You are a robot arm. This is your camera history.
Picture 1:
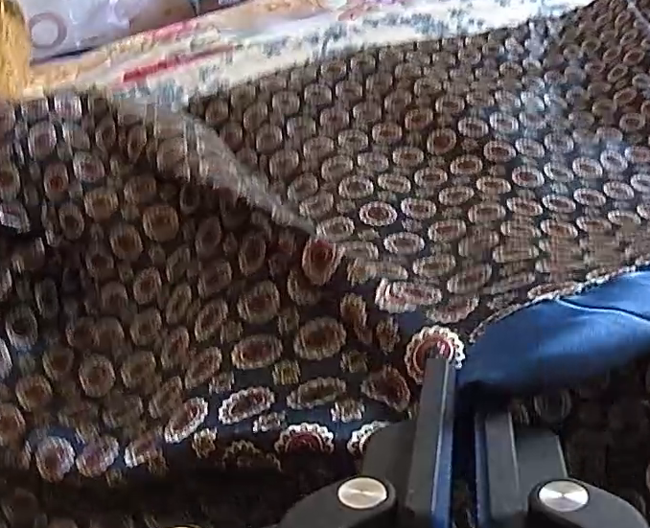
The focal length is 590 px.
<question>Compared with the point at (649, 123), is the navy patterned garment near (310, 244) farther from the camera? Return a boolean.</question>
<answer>false</answer>
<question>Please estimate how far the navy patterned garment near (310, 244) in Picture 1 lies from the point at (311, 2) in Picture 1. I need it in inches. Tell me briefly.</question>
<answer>Just about 50.5 in.</answer>
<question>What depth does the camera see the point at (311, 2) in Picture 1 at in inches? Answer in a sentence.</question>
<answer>The depth is 52.7 in.</answer>
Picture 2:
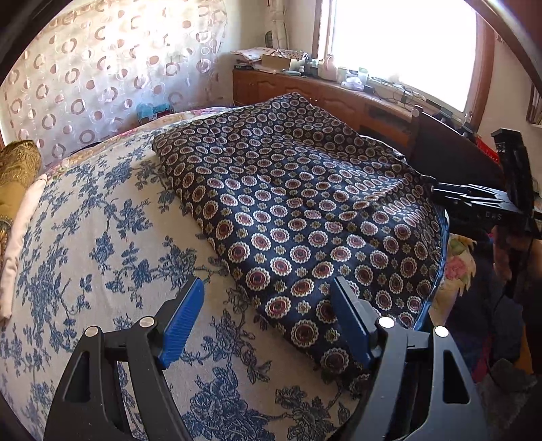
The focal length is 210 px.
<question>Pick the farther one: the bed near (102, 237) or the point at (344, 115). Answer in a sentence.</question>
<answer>I'd go with the point at (344, 115).</answer>
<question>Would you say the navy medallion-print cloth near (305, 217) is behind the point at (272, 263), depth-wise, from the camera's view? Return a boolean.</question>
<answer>true</answer>
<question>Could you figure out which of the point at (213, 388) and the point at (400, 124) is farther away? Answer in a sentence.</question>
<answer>It's the point at (400, 124).</answer>
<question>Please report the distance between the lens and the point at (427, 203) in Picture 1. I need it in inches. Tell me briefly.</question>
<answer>Looks like 10.7 in.</answer>
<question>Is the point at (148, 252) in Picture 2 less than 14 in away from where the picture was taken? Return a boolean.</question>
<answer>true</answer>
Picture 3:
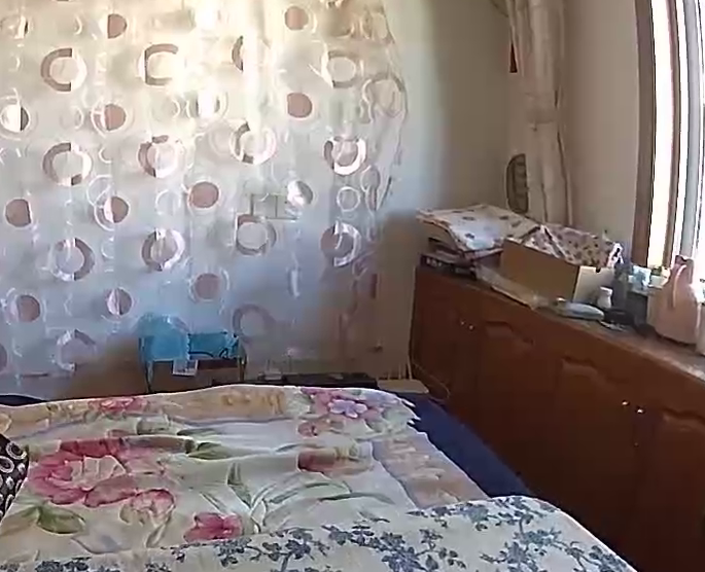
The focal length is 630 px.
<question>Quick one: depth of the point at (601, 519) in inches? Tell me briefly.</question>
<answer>58.5 in.</answer>
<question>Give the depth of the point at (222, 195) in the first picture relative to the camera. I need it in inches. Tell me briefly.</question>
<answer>Looks like 9.6 in.</answer>
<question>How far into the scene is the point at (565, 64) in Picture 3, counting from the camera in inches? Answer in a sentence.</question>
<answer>The point at (565, 64) in Picture 3 sits about 83.3 in away.</answer>
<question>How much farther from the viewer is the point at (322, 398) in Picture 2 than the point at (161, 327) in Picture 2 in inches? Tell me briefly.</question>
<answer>Looks like 0.9 in.</answer>
